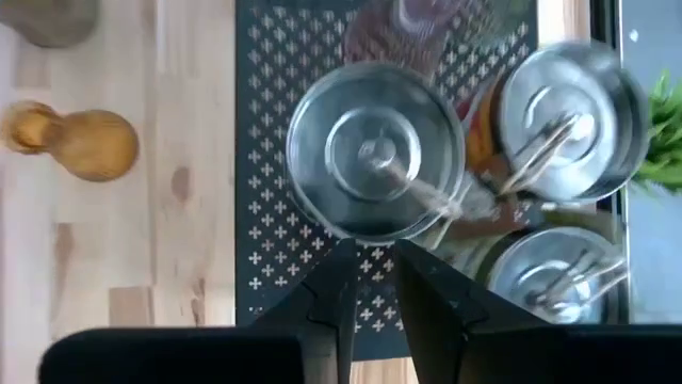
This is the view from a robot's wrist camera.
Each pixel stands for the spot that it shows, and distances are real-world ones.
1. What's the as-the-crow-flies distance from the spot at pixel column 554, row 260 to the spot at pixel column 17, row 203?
438 mm
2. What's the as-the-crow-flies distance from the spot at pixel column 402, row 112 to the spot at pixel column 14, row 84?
376 mm
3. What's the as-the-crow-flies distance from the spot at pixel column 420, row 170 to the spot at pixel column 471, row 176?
26 mm
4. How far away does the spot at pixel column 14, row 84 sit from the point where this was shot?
322 mm
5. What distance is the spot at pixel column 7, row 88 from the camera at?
321 mm
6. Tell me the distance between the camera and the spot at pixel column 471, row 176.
172 mm
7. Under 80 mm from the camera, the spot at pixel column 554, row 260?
no
